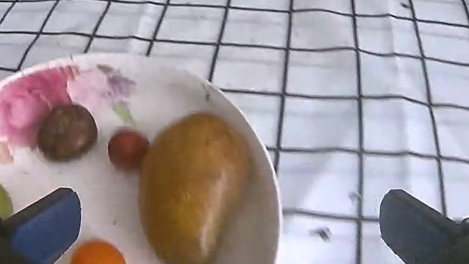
**From the camera's view, which side of the mango should you push, left or right, to slide it toward the dark round fruit located at <66, 131>?**
Right.

**If we want the dark round fruit located at <66, 131> and the mango less likely to touch, which way should the mango be nudged sideways in the picture, left or right?**
Right.

**Looking from the bottom of the picture upward, is the mango seen earlier than the dark round fruit located at <66, 131>?**
Yes.

